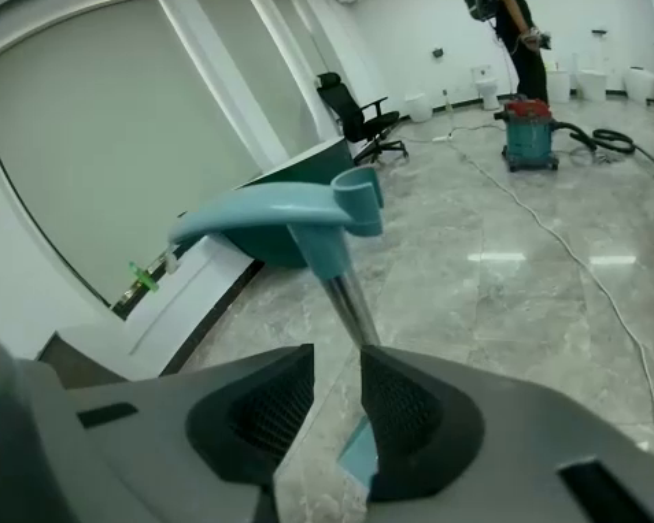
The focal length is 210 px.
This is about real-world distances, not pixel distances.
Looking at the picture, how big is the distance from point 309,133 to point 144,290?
213.7 cm

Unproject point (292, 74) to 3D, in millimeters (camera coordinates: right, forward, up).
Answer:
(-397, 1783, 2053)

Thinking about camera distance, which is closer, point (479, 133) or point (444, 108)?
point (479, 133)

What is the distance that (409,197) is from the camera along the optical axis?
4.509 feet

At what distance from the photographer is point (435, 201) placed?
1.195 metres

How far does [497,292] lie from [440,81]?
13.486 ft

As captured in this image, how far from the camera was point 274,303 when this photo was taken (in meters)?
1.214

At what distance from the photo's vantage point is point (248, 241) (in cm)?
103.8

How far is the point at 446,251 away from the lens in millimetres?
890

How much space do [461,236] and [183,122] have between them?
1971mm

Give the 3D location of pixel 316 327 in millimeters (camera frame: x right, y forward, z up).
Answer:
(-51, 940, -308)

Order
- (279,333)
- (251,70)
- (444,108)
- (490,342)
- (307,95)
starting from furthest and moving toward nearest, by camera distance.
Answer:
(444,108) → (307,95) → (251,70) → (279,333) → (490,342)

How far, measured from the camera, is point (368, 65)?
2.616 m

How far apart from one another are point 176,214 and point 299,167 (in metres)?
0.987

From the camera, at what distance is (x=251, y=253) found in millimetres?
1153

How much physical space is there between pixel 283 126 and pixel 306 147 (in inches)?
13.76

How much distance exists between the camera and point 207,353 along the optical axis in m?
1.150

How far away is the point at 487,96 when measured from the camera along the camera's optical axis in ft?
6.680

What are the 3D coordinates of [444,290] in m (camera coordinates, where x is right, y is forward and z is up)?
(0.468, 0.756, -0.121)

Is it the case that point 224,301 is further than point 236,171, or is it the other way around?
point 236,171

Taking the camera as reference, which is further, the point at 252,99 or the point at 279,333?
the point at 252,99

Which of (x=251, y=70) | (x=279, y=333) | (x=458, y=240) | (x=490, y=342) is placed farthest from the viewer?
(x=251, y=70)

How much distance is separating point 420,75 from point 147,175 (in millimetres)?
4331
